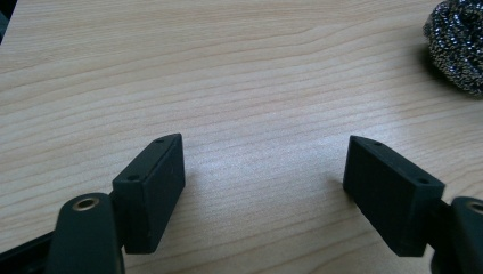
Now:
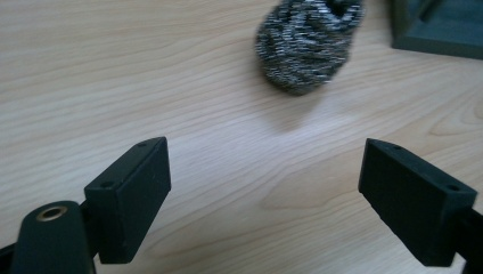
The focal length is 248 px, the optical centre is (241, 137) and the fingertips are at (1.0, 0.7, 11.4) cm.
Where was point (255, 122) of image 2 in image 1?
[426, 128]
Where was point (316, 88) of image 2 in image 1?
out of view
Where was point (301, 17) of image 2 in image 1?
out of view
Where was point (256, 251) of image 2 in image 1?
out of view
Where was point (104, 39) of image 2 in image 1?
[236, 21]
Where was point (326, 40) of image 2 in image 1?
out of view
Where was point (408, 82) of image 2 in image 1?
out of view
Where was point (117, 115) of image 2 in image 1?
[256, 104]
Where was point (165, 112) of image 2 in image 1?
[311, 105]
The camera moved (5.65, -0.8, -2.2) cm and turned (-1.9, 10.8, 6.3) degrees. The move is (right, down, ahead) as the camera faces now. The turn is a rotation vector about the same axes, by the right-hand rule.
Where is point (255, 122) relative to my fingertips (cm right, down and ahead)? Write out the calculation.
Same point in image 1: (426, 128)
Lens distortion: small
With the camera's turn undone = (426, 128) rotated by (1.9, -10.8, -6.3) degrees = (360, 105)
Parallax in x = 360 - 255 = 105 px
Pixels from centre = 360 - 241 = 119 px
Depth = (focal length · move right - pixels from centre · move ahead) / parallax = (248 · 5.65 - 119 · (-2.2)) / 105 = (1401.2 - (-261.8)) / 105 = 1663 / 105 = 15.8 cm
Right of the camera = (x - centre x) · depth / focal length = (255 - 241) · 15.8 / 248 = 0.9 cm
Down from the camera = (y - centre y) · depth / focal length = (122 - 137) · 15.8 / 248 = -1.0 cm
Offset = (right, down, depth) - fingertips = (0.9, -1.0, 15.8) - (1.0, 0.7, 11.4) = (-0.1, -1.7, 4.4) cm
Is that point where the fingertips would close? no
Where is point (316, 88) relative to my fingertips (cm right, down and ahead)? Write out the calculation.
Same point in image 1: out of view, so can't triangulate
Depth by eye ≈ 16.1 cm
Right of the camera = (x - centre x) · depth / focal length = (316 - 241) · 16.1 / 248 = 4.9 cm
Down from the camera = (y - centre y) · depth / focal length = (88 - 137) · 16.1 / 248 = -3.2 cm
Offset = (right, down, depth) - fingertips = (4.9, -3.2, 16.1) - (1.0, 0.7, 11.4) = (3.9, -3.9, 4.7) cm
Is that point where the fingertips would close? no
